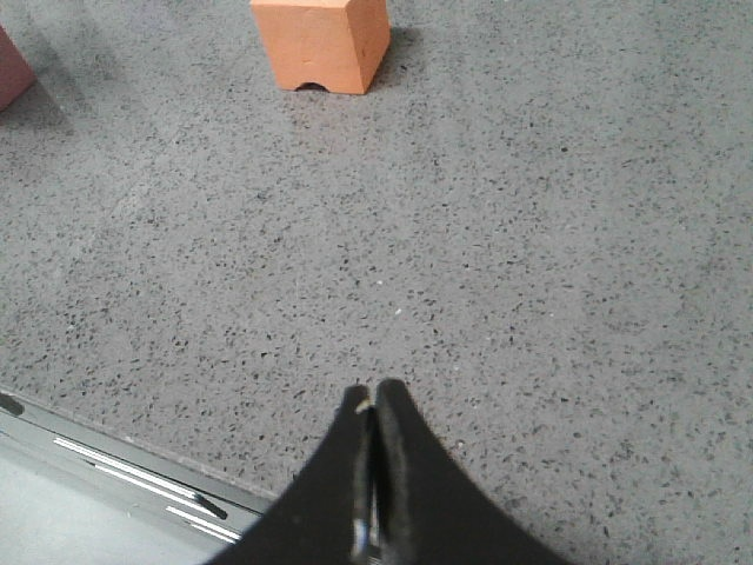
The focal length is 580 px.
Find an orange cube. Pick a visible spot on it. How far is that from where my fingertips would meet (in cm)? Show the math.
Where the fingertips would meet: at (387, 427), depth ≈ 11.7 cm
Orange cube: at (331, 44), depth ≈ 34.8 cm
Ahead = object depth − fingertip depth = 34.8 − 11.7 = 23.1 cm
Right of the fingertips ≈ -2.8 cm
Down from the fingertips ≈ -16.6 cm
Straight-line distance = √(ahead² + right² + down²) = √(23.1² + (-2.8)² + (-16.6)²) = 28.6 cm
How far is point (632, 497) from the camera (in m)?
0.21
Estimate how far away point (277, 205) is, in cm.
32.4
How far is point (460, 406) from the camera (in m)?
0.24
